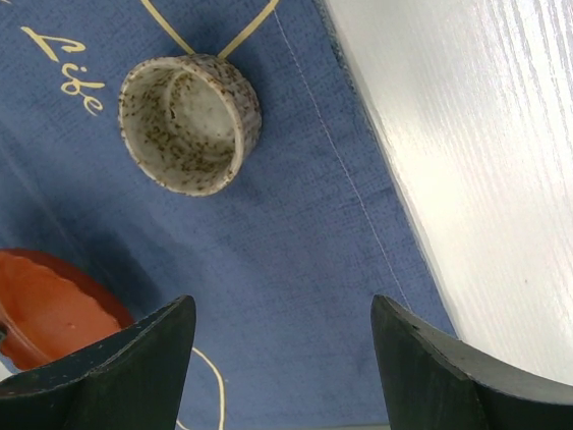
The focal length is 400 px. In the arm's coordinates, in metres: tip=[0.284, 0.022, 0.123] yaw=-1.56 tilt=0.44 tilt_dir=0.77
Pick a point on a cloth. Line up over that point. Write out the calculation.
Cloth: at (284, 257)
Spot straight below the gripper: (339, 189)
Error right in the picture ≈ -0.035 m
Error up in the picture ≈ -0.057 m
Picture right, in the arm's axes = (cos(yaw), sin(yaw)) = (cos(-1.56), sin(-1.56)) = (0.011, -1.000)
Picture up, in the arm's axes = (-sin(yaw), cos(yaw)) = (1.000, 0.011)
Move = error right × picture right + error up × picture up = -0.035 × (0.011, -1.000) + (-0.057) × (1.000, 0.011) = (-0.057, 0.034) m
Target = tip + move = (0.284, 0.022) + (-0.057, 0.034) = (0.227, 0.056) m
Length of the move = √((-0.057)² + 0.034²) = 0.066 m
Lined up already (within 0.02 m)? 0.066 ≥ 0.02, so no
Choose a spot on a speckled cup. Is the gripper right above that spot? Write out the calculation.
Speckled cup: at (188, 115)
Spot straight below the gripper: (339, 189)
Error right in the picture ≈ -0.093 m
Error up in the picture ≈ 0.036 m
Picture right, in the arm's axes = (cos(yaw), sin(yaw)) = (cos(-1.56), sin(-1.56)) = (0.011, -1.000)
Picture up, in the arm's axes = (-sin(yaw), cos(yaw)) = (1.000, 0.011)
Move = error right × picture right + error up × picture up = -0.093 × (0.011, -1.000) + 0.036 × (1.000, 0.011) = (0.035, 0.093) m
Target = tip + move = (0.284, 0.022) + (0.035, 0.093) = (0.319, 0.115) m
Length of the move = √(0.035² + 0.093²) = 0.099 m
Lined up (within 0.02 m)? 0.099 ≥ 0.02, so no
